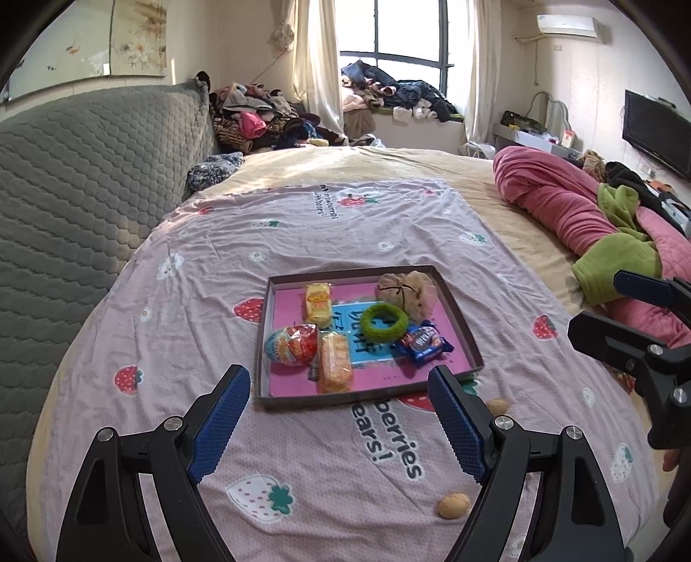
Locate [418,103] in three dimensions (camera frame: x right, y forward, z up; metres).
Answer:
(0.811, 2.175, 2.008)

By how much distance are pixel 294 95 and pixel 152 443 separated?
8.620 feet

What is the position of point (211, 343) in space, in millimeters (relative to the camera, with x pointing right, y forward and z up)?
(-206, 385, -75)

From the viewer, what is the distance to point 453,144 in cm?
244.5

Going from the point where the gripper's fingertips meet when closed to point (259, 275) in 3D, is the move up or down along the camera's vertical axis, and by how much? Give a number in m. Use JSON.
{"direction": "up", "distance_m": 0.076}

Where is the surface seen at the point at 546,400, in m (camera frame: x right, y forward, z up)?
(0.302, 0.283, -0.153)

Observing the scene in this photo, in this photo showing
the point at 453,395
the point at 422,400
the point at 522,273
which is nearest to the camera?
the point at 453,395

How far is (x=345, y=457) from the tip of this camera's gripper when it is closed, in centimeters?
20.2

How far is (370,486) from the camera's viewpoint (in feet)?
0.77

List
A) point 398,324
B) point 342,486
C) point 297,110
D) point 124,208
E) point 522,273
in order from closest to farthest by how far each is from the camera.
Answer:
point 342,486, point 398,324, point 522,273, point 124,208, point 297,110

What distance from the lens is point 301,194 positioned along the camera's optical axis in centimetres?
78.6

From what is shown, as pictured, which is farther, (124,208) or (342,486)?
(124,208)

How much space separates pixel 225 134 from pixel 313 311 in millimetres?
1552

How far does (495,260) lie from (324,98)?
220.5 cm

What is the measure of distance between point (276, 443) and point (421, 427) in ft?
0.58

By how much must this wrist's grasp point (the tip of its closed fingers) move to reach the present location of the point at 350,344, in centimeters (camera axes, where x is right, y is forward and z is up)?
(1.4, 25.6, -3.6)

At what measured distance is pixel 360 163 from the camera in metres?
1.13

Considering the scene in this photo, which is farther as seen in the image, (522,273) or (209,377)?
(522,273)

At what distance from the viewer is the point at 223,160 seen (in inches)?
44.74

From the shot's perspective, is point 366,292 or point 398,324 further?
point 366,292

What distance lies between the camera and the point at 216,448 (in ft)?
0.25

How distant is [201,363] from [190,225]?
0.48m

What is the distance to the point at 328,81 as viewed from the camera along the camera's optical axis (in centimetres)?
183.1

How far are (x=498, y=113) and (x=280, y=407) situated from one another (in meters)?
3.45

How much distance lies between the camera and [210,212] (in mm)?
723

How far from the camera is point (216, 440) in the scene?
3.02 inches

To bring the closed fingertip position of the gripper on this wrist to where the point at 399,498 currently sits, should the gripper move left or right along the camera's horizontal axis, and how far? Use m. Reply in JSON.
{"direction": "right", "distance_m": 0.062}
